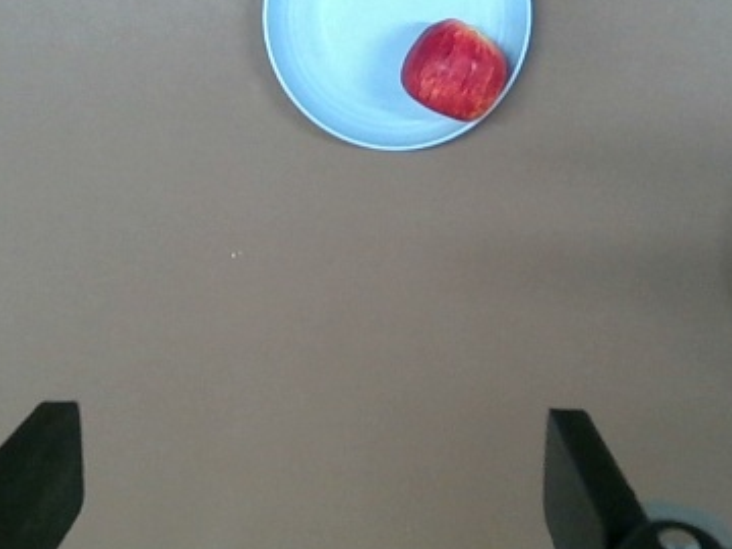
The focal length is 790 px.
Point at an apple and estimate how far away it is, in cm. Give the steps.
Pixel: (456, 66)
Edge pixels: (413, 43), (499, 101)
Size in the image = √((499 - 413)² + (101 - 43)²) = 104 px
Physical size ≈ 7.6 cm
Depth = focal length · physical size / size in the image = 790 · 7.6 / 104 = 57.7 cm
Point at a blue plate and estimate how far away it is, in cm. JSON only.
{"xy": [354, 9], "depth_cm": 60.3}
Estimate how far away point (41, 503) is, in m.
0.13
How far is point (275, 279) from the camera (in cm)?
64.0
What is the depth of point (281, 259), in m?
0.64
